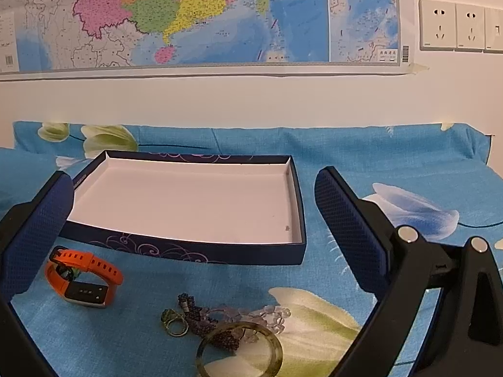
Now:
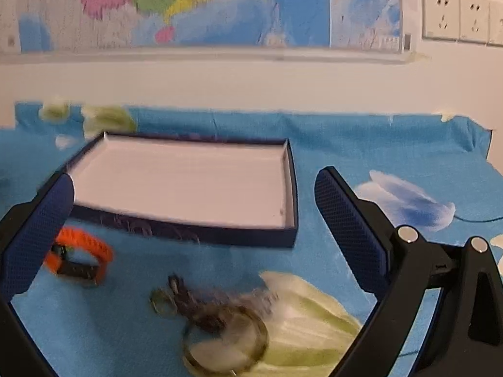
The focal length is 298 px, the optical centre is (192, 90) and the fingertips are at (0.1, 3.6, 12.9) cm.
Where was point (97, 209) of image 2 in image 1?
[102, 228]
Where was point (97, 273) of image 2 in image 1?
[106, 295]
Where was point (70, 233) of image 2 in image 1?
[75, 255]
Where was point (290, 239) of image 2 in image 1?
[299, 255]
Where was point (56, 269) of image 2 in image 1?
[63, 291]
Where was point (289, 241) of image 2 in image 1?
[297, 257]
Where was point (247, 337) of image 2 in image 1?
[261, 353]
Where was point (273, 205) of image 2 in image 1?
[278, 221]
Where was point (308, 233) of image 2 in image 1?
[316, 249]
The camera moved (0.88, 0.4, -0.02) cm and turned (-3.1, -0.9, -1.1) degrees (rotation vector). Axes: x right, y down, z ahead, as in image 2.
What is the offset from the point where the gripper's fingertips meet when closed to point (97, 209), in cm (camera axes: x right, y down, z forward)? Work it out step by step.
Match in image 1: (102, 228)
Lens distortion: too large to triangulate
Estimated depth ~ 28.3 cm
Right of the camera ~ -10.0 cm
Down from the camera ~ 12.5 cm
From the fingertips = (right, down, depth) - fingertips = (-10.0, 12.5, 28.3) - (0.1, 3.6, 12.9) = (-10.1, 8.9, 15.4) cm
Between the fingers? no
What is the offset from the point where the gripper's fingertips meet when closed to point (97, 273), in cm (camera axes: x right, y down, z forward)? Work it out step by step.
Match in image 1: (106, 295)
Lens distortion: too large to triangulate
Estimated depth ~ 22.0 cm
Right of the camera ~ -8.5 cm
Down from the camera ~ 16.4 cm
From the fingertips = (right, down, depth) - fingertips = (-8.5, 16.4, 22.0) - (0.1, 3.6, 12.9) = (-8.6, 12.8, 9.1) cm
Between the fingers? no
